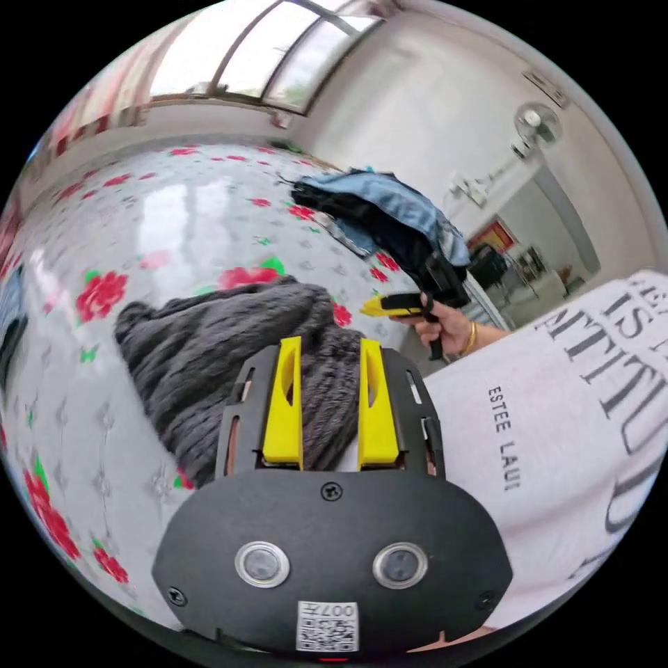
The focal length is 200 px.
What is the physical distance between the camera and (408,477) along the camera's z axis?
0.047 meters

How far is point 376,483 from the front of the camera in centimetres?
4.6
